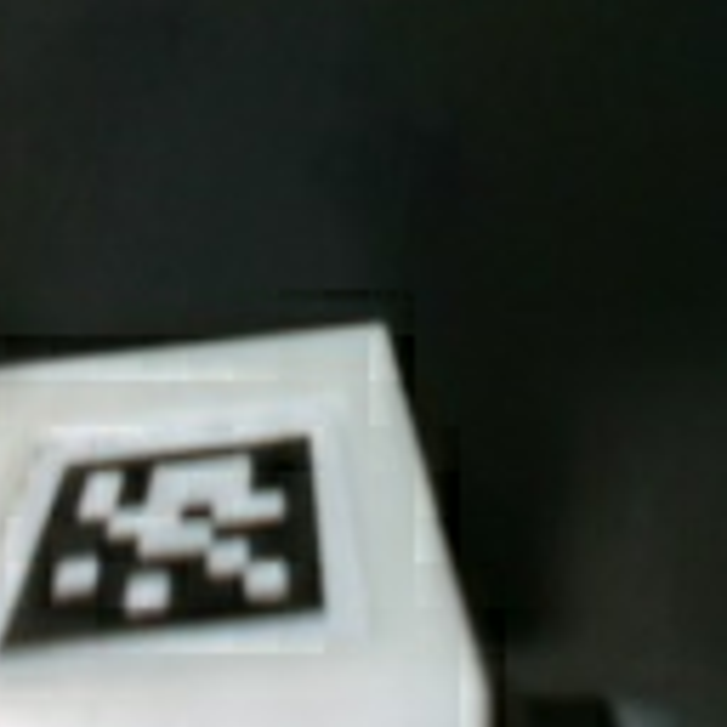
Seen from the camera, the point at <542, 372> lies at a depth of 102 millimetres.
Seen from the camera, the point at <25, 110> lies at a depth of 91 millimetres.
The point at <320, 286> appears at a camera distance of 98 millimetres.
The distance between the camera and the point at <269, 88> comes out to 92 millimetres.
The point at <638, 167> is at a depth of 99 millimetres.
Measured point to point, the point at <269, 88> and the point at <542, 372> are 35 millimetres apart.
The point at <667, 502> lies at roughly 106 millimetres from the camera.
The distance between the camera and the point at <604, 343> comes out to 102 millimetres.
